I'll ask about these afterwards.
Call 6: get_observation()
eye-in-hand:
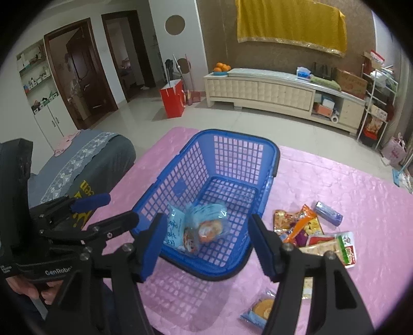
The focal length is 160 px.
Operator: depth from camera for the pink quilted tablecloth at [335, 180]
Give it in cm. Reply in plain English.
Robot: Around 33.8 centimetres.
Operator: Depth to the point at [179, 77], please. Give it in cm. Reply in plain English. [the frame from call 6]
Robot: Estimated at 173.9 centimetres.
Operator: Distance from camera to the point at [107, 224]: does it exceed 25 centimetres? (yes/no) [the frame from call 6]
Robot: no
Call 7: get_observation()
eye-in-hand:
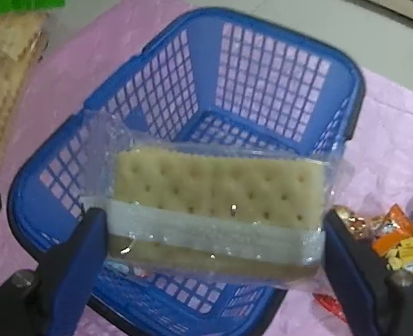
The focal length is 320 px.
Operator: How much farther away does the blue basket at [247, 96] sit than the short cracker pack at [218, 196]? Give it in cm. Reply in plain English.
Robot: 23.1 centimetres farther.
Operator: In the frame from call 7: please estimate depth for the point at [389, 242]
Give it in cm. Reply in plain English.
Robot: 25.2 centimetres, roughly.
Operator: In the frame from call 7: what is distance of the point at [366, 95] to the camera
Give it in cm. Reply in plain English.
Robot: Somewhere near 38.5 centimetres.
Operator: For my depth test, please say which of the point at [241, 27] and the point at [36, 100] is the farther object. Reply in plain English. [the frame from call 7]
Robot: The point at [36, 100], it's more distant.
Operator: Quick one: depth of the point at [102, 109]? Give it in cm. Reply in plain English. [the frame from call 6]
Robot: It's roughly 241.1 centimetres from the lens.
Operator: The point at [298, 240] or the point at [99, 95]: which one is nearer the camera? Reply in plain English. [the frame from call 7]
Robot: It's the point at [298, 240].
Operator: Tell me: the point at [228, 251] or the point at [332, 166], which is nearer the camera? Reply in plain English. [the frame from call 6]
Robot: The point at [228, 251] is closer.
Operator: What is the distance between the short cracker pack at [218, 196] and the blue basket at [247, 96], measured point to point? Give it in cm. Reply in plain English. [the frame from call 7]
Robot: I get 25.0 centimetres.
